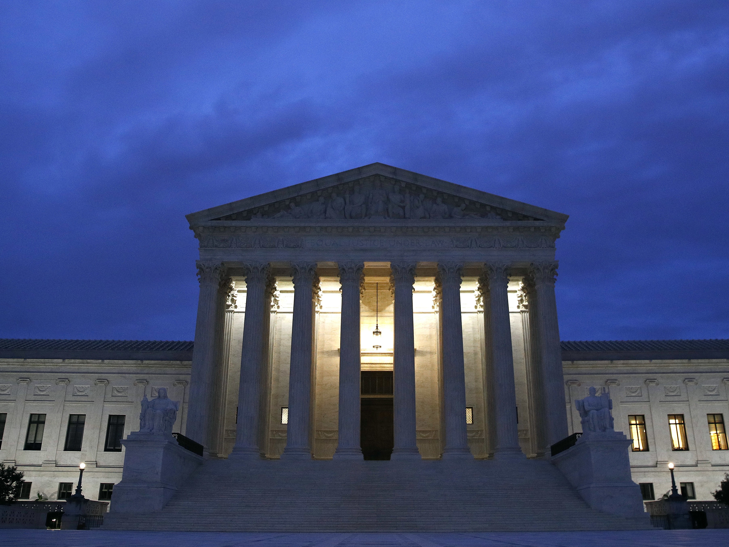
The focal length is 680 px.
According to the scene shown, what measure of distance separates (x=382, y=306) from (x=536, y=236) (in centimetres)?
1214

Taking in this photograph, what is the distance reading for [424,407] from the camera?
1677 inches

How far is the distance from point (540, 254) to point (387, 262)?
27.9 feet

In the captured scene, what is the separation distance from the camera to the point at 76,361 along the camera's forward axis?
4480cm

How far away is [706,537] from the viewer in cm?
1593

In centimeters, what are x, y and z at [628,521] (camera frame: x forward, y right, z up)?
(2484, 978, -919)

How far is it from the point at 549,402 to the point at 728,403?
16791 mm

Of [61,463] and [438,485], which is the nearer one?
[438,485]

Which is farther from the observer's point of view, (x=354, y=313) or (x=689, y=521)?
(x=354, y=313)

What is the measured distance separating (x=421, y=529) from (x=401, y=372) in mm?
12422

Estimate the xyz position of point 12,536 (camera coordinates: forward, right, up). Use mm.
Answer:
(16931, -8723, -6526)

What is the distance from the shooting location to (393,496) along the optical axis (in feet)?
89.8

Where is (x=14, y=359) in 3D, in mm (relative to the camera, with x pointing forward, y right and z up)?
(45061, -23085, -5652)

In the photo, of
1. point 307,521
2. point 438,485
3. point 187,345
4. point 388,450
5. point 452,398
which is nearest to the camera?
point 307,521

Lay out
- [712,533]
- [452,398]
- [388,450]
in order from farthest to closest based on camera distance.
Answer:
[388,450] → [452,398] → [712,533]

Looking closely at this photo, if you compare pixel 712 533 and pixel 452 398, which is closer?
pixel 712 533

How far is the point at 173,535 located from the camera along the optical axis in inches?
784

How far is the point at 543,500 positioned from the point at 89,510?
740 inches

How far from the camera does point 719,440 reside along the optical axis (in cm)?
4302

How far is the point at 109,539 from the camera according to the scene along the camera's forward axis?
1619cm

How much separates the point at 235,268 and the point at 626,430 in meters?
26.7

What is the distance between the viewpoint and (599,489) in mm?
26179

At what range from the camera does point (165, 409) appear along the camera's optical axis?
28110mm
